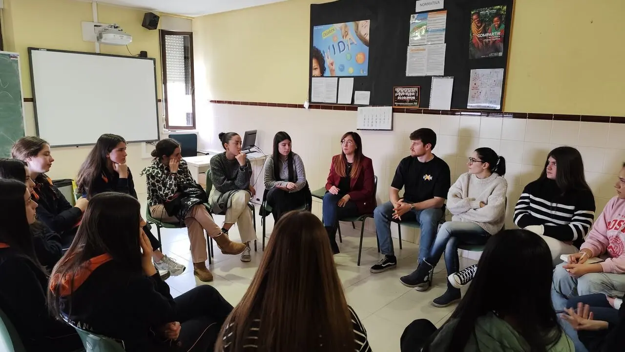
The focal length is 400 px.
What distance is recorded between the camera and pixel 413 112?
378cm

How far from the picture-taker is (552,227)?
254 cm

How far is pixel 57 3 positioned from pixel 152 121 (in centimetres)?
172

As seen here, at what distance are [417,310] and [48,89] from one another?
4710 millimetres

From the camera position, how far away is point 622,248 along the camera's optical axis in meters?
2.22

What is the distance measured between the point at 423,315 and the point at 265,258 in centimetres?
188

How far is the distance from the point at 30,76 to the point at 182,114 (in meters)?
1.95

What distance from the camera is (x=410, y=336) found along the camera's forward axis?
5.59 feet

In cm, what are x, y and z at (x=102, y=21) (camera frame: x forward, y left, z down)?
(508, 266, -195)

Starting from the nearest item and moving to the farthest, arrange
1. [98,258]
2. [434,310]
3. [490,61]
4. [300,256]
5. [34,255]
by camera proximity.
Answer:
[300,256], [98,258], [34,255], [434,310], [490,61]

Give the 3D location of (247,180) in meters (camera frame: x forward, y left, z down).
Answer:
(3.60, 0.58, 0.04)

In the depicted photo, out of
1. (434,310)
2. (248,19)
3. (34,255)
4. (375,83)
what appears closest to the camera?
(34,255)

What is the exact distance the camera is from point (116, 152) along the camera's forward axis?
2.97 m

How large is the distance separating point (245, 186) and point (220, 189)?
8.7 inches

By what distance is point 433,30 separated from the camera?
3.55 meters

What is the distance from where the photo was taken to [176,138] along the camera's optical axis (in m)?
5.34

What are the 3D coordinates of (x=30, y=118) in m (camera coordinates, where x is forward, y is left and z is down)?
(4.63, 3.26, -0.67)

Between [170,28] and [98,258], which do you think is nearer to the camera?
[98,258]

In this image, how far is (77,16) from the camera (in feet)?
15.9

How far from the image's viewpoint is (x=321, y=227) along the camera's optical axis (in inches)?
44.5

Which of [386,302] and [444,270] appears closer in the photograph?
[386,302]

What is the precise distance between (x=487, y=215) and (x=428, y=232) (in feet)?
1.45

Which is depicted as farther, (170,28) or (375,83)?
(170,28)
